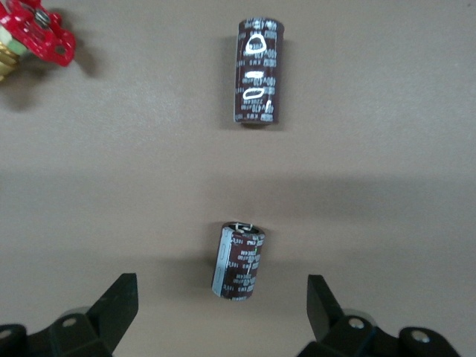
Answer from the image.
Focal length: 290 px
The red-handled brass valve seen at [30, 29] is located 18cm from the end effector's fingertips.
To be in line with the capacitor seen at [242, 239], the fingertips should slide 1cm right.
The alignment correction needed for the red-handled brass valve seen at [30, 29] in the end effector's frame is 10cm left and 15cm up.
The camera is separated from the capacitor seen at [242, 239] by 19cm.
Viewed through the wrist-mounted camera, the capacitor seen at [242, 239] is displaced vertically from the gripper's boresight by 2cm up.
